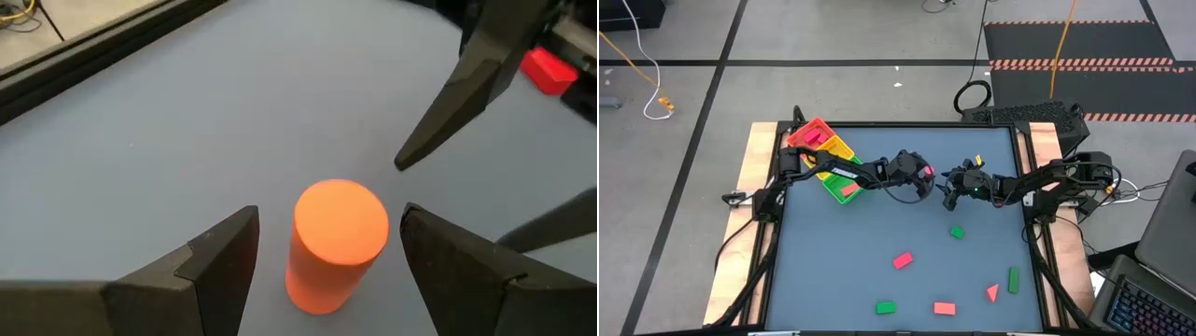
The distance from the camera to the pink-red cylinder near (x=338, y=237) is 3.7 in.
